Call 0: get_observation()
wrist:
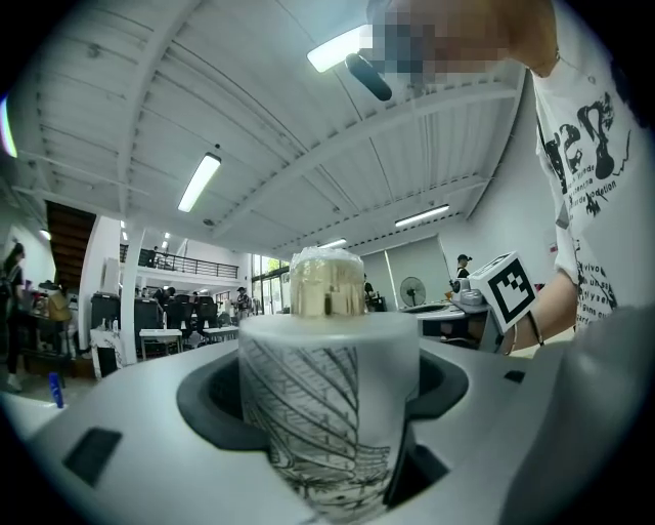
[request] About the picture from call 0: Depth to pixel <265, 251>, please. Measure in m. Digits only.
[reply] 4.7
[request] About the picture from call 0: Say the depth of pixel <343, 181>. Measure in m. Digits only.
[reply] 2.4
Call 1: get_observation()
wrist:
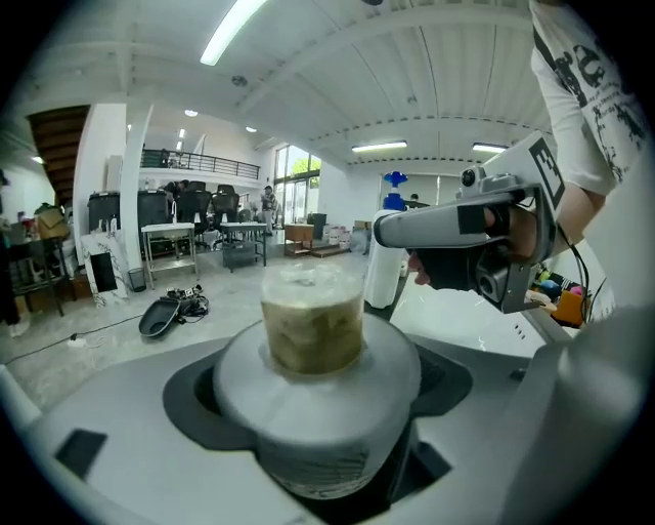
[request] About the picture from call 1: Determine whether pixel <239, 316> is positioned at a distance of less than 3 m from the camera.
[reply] Yes
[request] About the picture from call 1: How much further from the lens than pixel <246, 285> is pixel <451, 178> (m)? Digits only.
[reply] 1.5
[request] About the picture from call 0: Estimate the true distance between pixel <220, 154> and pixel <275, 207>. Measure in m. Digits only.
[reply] 1.4
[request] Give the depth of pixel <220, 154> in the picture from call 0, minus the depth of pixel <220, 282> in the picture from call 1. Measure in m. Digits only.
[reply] -0.5
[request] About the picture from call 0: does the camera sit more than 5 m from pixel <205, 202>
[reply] No
